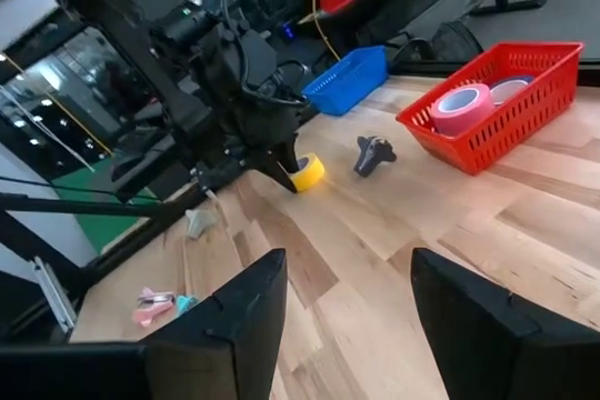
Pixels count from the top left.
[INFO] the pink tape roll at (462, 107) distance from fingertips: 0.332 metres.
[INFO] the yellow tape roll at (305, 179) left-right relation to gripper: Left.
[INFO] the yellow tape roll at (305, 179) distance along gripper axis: 0.400 metres.
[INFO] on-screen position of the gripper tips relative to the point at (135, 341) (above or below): Above.
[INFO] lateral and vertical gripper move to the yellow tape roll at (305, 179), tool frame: Left by 0.030 metres, then down by 0.097 metres.
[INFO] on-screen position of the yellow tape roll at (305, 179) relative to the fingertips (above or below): Above.
